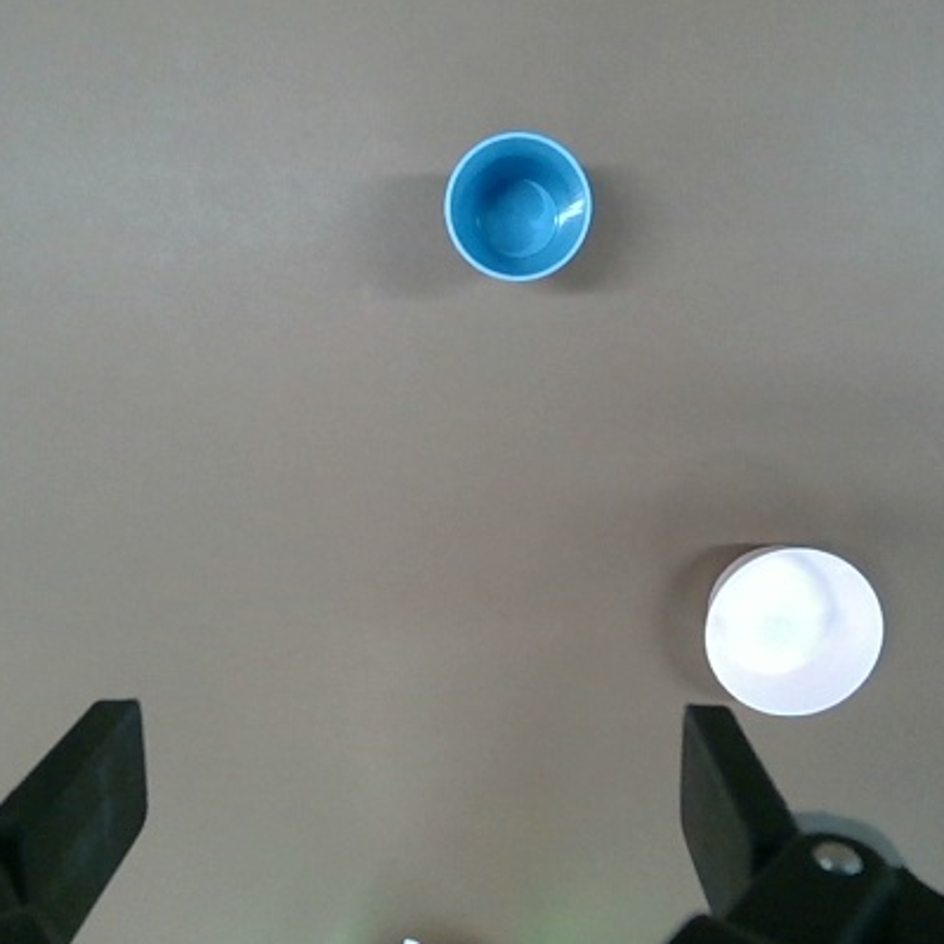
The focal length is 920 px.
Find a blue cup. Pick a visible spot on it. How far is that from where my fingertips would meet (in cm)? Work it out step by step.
Where the fingertips would meet: pixel (412, 759), depth ≈ 16.4 cm
Blue cup: pixel (518, 192), depth ≈ 61.1 cm
Ahead = object depth - fingertip depth = 61.1 - 16.4 = 44.7 cm
Right of the fingertips ≈ 4.2 cm
Down from the fingertips ≈ -21.0 cm
Distance = √(ahead² + right² + down²) = √(44.7² + 4.2² + (-21.0)²) = 49.6 cm
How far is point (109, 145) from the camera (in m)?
0.621
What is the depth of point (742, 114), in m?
0.602
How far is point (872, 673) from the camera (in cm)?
65.8
